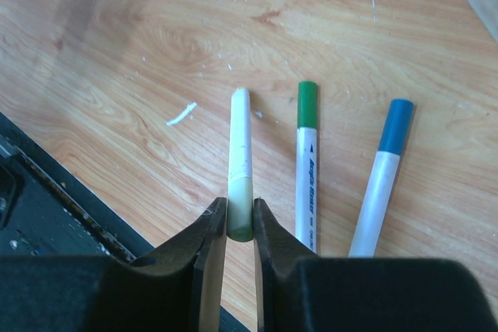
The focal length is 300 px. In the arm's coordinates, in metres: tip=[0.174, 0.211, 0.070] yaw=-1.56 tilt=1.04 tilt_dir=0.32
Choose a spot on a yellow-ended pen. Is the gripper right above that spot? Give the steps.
Yellow-ended pen: pixel (239, 147)
Where the gripper would land: (240, 207)
Error right in the image: about -0.013 m
Error up in the image: about 0.033 m
Image right, in the arm's axes = (cos(yaw), sin(yaw)) = (cos(-1.56), sin(-1.56)) = (0.011, -1.000)
Image up, in the arm's axes = (-sin(yaw), cos(yaw)) = (1.000, 0.011)
Move = error right * image right + error up * image up = -0.013 * (0.011, -1.000) + 0.033 * (1.000, 0.011) = (0.033, 0.013) m
Target = tip + move = (0.174, 0.211) + (0.033, 0.013) = (0.207, 0.224) m
Distance to move = sqrt(0.033^2 + 0.013^2) = 0.035 m
Lined up (within 0.02 m)? 0.035 >= 0.02, so no
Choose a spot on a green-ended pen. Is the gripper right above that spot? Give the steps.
Green-ended pen: pixel (306, 169)
Where the gripper would land: (240, 207)
Error right in the image: about 0.017 m
Error up in the image: about 0.023 m
Image right, in the arm's axes = (cos(yaw), sin(yaw)) = (cos(-1.56), sin(-1.56)) = (0.011, -1.000)
Image up, in the arm's axes = (-sin(yaw), cos(yaw)) = (1.000, 0.011)
Move = error right * image right + error up * image up = 0.017 * (0.011, -1.000) + 0.023 * (1.000, 0.011) = (0.023, -0.017) m
Target = tip + move = (0.174, 0.211) + (0.023, -0.017) = (0.197, 0.194) m
Distance to move = sqrt(0.023^2 + (-0.017)^2) = 0.029 m
Lined up (within 0.02 m)? 0.029 >= 0.02, so no
